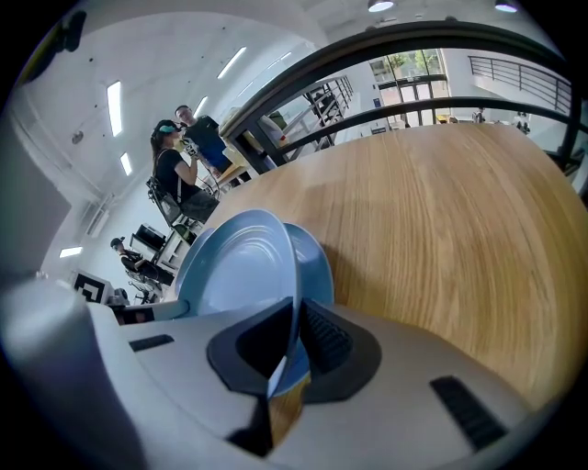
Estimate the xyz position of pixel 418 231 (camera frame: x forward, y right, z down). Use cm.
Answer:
(12.9, 13.7, 0.2)

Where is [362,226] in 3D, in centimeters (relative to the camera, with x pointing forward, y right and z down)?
(17.5, 8.5, -0.5)

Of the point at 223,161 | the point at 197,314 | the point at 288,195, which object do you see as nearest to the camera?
the point at 197,314

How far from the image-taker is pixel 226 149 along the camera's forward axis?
1182 mm

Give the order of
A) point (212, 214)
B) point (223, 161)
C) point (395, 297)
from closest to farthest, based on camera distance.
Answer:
1. point (395, 297)
2. point (212, 214)
3. point (223, 161)

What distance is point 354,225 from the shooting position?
183 mm

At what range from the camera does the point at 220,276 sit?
0.593 feet

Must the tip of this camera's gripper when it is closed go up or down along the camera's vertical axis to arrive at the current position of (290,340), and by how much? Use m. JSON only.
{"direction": "down", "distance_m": 0.030}

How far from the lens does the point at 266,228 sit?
0.16 metres

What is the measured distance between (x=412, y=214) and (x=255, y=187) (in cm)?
47.2

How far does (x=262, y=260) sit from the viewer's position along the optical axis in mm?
155

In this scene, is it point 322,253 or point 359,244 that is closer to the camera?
point 322,253

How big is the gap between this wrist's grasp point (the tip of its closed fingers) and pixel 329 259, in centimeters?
8.4

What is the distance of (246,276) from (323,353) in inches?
4.70

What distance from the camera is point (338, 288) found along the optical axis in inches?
5.79

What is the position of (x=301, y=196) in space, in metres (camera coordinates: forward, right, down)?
(0.289, 0.006, -0.072)

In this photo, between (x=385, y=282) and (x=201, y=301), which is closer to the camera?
(x=385, y=282)

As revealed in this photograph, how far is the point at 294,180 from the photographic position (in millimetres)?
351

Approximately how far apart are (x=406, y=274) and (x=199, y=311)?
0.909ft

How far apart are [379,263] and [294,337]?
11.4 cm

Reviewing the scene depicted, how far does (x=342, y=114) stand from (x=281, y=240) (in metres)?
3.14

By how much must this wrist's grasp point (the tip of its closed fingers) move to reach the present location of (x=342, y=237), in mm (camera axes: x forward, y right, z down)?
(76, 66, -44)

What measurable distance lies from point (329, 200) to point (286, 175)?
217 mm

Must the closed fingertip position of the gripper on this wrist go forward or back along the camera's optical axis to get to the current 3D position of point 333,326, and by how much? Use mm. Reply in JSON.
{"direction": "back", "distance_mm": 39}

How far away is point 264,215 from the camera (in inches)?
6.21

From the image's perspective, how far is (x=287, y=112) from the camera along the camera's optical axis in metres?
3.35

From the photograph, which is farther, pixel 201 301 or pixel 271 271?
pixel 201 301
